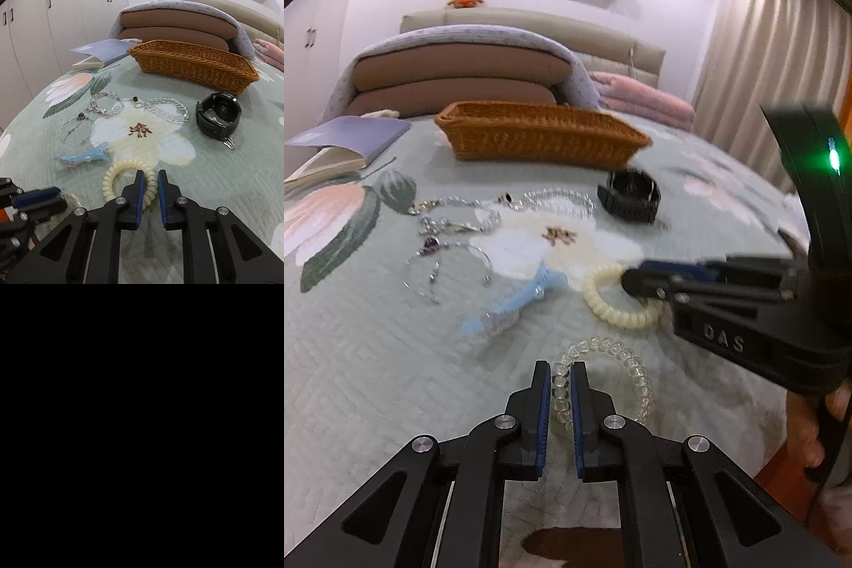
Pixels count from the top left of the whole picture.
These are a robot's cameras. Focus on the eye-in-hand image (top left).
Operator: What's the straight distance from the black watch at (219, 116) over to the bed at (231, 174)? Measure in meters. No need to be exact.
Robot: 0.09 meters
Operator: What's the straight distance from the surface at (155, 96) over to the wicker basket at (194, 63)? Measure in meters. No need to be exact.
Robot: 0.10 meters
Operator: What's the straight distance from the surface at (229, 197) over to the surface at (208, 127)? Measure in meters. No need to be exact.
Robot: 0.09 meters
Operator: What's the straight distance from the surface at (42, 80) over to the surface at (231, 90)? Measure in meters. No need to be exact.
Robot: 1.24 meters
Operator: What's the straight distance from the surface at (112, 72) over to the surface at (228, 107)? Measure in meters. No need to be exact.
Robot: 0.29 meters
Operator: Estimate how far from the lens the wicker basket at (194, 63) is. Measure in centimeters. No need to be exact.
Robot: 20 centimeters
